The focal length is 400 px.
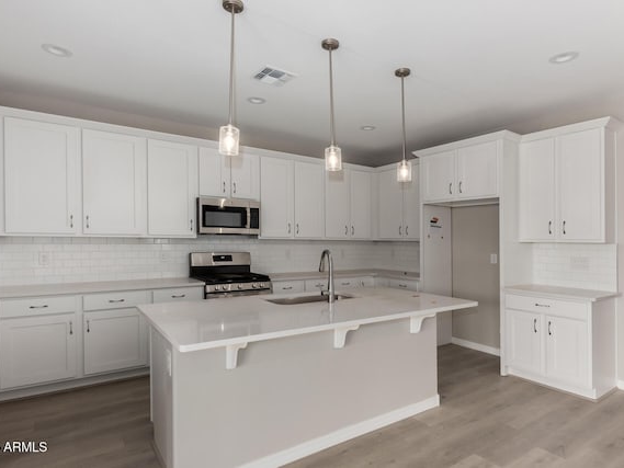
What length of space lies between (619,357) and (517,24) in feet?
10.6

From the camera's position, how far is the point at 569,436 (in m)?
2.78

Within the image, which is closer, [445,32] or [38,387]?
[445,32]

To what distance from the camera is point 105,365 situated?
149 inches

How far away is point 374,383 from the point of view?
2.94 meters

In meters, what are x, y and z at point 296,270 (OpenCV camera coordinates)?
(-0.21, 0.51, 5.63)

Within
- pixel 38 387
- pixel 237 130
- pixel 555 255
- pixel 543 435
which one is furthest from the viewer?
pixel 555 255

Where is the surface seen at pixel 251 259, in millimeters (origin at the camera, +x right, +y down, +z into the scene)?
(-780, 327, 5201)

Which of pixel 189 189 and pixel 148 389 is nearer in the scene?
pixel 148 389

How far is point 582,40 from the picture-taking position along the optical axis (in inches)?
106

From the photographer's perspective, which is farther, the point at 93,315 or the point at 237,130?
the point at 93,315

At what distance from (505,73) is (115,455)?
4005mm

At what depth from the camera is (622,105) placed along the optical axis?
148 inches

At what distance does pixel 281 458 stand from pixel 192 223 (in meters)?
2.74

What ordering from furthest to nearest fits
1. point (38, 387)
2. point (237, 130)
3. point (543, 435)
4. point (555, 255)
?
point (555, 255)
point (38, 387)
point (543, 435)
point (237, 130)

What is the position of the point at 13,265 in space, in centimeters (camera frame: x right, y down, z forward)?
(-280, 30, 381)

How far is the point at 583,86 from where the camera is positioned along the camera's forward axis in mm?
3487

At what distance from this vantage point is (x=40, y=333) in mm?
3492

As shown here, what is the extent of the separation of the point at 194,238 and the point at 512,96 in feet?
12.2

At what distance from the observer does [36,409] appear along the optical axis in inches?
129

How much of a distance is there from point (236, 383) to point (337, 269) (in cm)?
377

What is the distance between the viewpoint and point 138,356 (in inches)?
155

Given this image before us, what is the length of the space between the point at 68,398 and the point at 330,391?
239 centimetres
